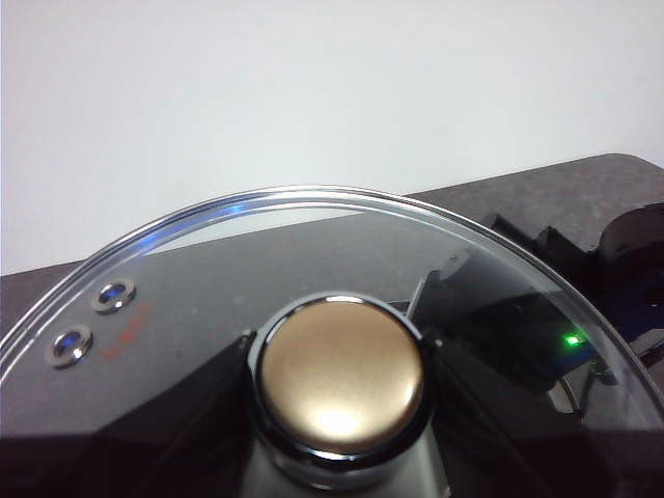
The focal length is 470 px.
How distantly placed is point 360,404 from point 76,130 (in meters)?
0.764

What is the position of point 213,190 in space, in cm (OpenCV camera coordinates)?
(-22.5, -10.5, 83.7)

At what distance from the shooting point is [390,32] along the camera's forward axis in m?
0.763

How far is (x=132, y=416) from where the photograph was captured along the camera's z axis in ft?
0.277

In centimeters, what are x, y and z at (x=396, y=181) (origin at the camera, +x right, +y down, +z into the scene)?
(11.4, -13.7, 94.1)

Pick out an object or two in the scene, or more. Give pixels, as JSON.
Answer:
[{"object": "glass lid", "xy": [259, 240]}]

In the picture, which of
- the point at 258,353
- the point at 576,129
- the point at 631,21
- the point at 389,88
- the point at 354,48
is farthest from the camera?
the point at 576,129

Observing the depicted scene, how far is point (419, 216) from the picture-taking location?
0.678 ft

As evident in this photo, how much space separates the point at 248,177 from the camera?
33.25 inches

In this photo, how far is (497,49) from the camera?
2.755ft

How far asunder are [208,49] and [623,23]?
2.498ft

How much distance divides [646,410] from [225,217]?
0.559 feet

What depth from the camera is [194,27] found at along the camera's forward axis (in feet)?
2.207

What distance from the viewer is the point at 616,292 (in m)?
0.316

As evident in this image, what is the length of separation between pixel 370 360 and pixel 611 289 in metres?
0.278

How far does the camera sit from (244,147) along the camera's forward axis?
807 millimetres

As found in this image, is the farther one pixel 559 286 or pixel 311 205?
pixel 311 205

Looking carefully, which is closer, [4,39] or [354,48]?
[4,39]
